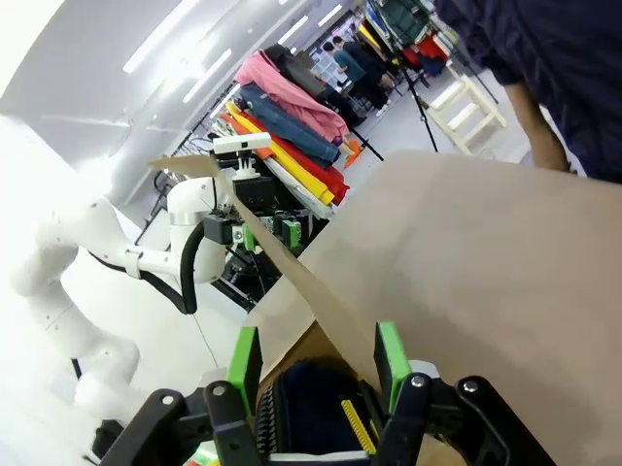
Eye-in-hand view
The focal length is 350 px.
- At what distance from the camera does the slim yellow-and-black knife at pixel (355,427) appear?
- 0.292 m or so.
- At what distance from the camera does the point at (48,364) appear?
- 1.559 m or so.
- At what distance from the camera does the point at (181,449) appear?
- 0.093 m or so.
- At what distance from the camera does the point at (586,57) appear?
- 0.211 m or so.
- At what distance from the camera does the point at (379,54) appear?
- 4.710 m or so.
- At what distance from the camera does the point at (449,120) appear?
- 2.419 m or so.
